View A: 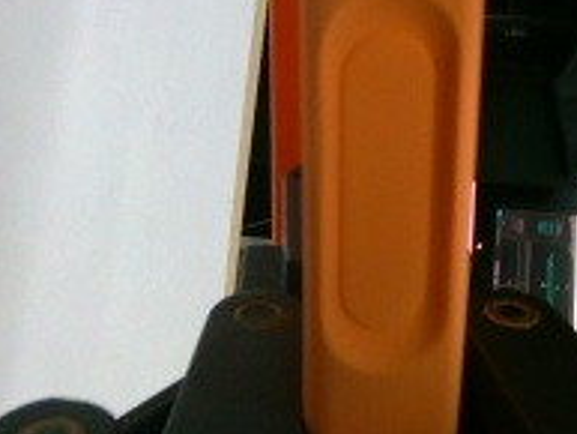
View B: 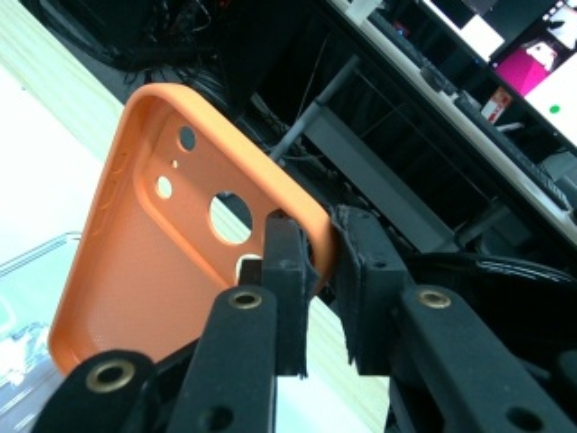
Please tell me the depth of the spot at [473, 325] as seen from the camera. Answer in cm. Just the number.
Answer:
6.3
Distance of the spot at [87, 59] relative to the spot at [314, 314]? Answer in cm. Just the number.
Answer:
152.7
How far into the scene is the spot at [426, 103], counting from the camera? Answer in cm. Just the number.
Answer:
84.5
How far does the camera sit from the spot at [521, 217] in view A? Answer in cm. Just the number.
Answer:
166.4
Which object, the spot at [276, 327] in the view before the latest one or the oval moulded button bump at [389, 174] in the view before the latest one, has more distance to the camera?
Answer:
spot at [276, 327] in the view before the latest one
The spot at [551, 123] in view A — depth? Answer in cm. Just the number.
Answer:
174.3
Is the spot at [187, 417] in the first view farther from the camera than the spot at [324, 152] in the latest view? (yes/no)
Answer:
no
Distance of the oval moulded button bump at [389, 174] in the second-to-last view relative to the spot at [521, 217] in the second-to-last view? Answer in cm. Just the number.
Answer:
171.9
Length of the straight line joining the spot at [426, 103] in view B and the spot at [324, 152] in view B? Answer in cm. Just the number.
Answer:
79.4
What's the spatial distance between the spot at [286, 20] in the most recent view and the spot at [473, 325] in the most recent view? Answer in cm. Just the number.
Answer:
159.4
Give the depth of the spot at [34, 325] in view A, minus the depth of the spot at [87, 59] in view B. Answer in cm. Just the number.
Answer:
-122.0
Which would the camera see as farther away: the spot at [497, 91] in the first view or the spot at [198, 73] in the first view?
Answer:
spot at [497, 91] in the first view
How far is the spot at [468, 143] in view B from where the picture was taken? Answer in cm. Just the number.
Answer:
84.4
